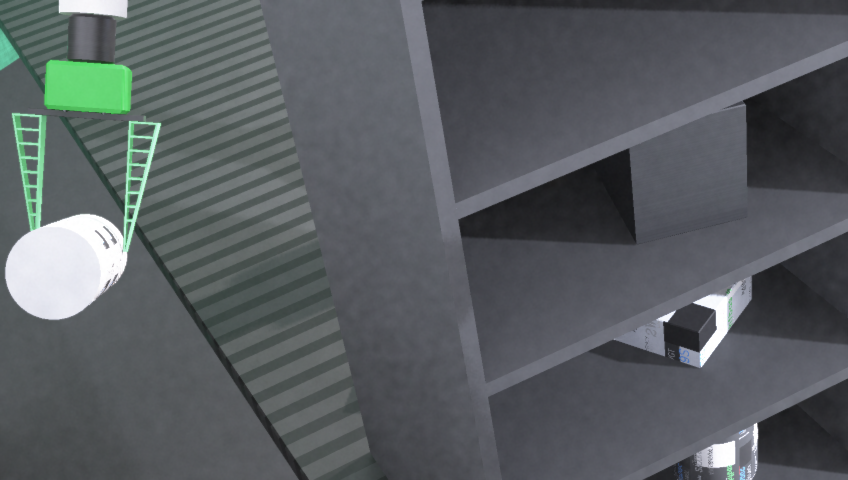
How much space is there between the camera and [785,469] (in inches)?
47.85

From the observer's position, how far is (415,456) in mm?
1149

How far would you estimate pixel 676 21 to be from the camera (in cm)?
97.0

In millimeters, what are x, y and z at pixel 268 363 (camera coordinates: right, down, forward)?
(-158, 126, 1445)

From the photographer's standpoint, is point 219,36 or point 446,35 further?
point 219,36

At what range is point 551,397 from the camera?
3.667 feet

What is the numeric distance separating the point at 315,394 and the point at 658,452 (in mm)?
444

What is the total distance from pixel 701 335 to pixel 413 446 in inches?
9.67

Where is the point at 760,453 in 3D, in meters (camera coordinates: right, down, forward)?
(0.293, 0.186, 1.234)

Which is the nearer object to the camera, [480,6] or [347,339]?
[480,6]

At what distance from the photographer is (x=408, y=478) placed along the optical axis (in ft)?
3.964

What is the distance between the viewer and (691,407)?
1086mm

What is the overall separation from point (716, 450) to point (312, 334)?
0.474m

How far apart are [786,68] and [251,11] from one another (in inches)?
50.69

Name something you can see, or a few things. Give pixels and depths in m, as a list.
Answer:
- bottle (65,266): 1.149 m

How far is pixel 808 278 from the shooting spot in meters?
1.172

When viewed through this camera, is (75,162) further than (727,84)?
Yes

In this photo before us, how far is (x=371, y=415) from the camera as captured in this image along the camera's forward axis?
4.100ft
